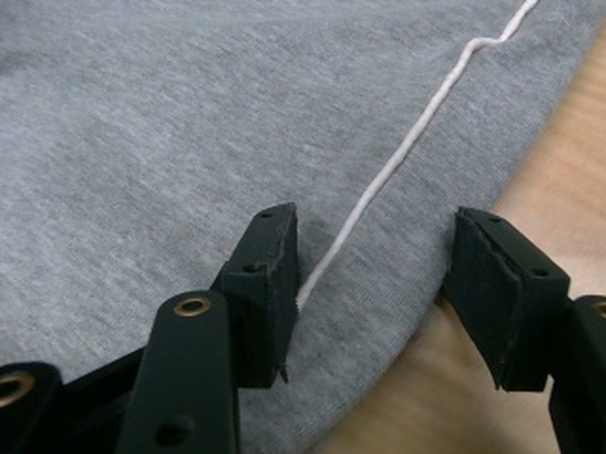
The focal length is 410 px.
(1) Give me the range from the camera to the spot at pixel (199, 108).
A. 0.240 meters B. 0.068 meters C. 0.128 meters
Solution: C
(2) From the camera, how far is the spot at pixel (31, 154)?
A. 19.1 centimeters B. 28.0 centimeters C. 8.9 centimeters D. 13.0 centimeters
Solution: D
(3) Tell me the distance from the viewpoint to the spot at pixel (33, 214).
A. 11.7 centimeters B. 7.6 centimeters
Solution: A
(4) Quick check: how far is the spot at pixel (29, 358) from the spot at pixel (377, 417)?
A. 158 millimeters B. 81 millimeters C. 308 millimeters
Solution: B
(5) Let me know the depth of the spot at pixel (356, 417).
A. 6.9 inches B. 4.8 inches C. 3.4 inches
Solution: C
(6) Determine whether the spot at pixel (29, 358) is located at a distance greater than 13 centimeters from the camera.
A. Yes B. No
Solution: B
